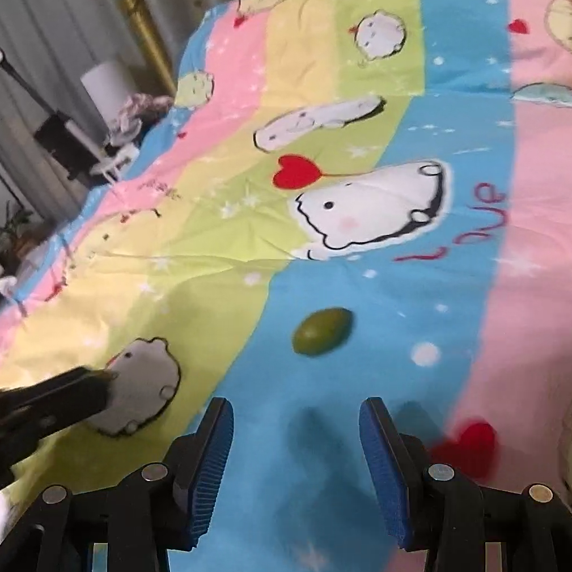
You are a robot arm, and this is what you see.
(1) What gripper opening do I need for the yellow-green fruit? A rough figure will do.
Solution: 2 centimeters
(2) Distance of the sheet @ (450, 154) from the lens?
a: 24 centimeters
b: 11 centimeters
c: 51 centimeters
Solution: a
(3) Measure longest side of the yellow-green fruit.
a: 6 centimeters
b: 3 centimeters
Solution: b
